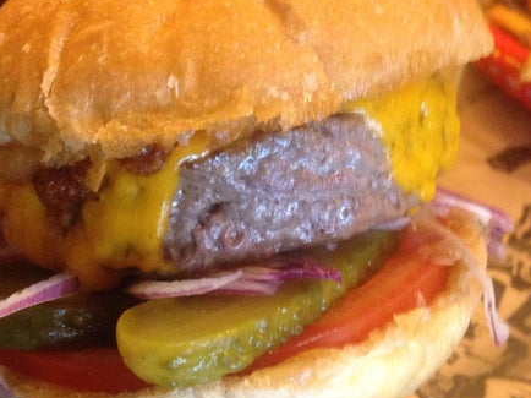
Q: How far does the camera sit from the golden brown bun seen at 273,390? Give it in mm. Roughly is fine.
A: approx. 222 millimeters
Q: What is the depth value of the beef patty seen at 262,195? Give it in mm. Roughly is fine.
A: approx. 222 millimeters
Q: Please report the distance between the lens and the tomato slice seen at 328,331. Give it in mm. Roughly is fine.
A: approx. 227 millimeters
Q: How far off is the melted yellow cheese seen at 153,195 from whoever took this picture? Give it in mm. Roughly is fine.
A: approx. 217 millimeters
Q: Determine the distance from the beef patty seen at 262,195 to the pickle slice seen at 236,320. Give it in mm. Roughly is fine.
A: approx. 24 millimeters
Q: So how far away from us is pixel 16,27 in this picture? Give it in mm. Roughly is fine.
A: approx. 228 millimeters
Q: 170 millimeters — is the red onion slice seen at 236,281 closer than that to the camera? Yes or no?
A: no
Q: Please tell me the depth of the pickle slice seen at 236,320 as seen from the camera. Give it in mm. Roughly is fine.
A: approx. 219 millimeters
